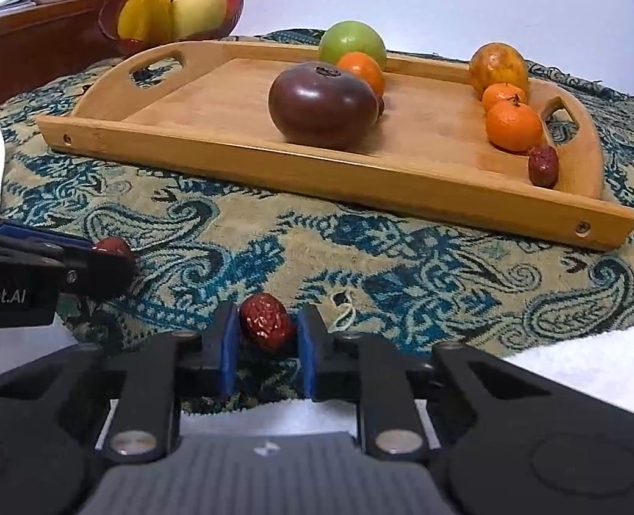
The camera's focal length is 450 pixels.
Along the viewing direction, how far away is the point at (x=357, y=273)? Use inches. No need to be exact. 8 inches
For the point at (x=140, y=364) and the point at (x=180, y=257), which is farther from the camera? The point at (x=180, y=257)
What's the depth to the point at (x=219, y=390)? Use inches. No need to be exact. 4 inches
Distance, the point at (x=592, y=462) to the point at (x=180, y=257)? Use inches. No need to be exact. 8 inches
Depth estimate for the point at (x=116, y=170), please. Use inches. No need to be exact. 10 inches
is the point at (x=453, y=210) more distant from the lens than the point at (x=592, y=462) Yes
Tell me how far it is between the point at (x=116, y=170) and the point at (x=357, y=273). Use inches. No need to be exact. 7 inches
